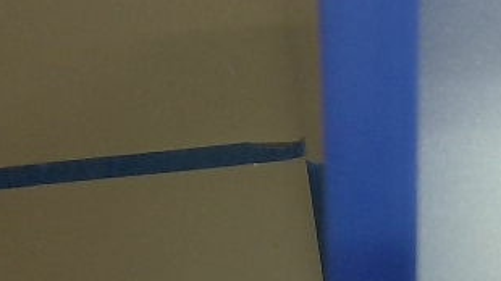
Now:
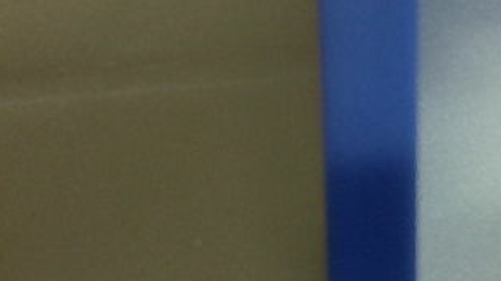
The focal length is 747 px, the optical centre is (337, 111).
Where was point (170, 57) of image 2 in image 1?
out of view
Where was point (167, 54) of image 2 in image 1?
out of view
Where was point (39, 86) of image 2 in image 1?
out of view
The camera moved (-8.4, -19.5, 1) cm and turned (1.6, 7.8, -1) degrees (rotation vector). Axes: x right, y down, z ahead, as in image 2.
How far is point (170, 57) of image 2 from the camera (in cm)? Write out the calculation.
Match in image 1: out of view, so can't triangulate
Depth by eye ≈ 24.7 cm
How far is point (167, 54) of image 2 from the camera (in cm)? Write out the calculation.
Match in image 1: out of view, so can't triangulate
Depth by eye ≈ 24.7 cm
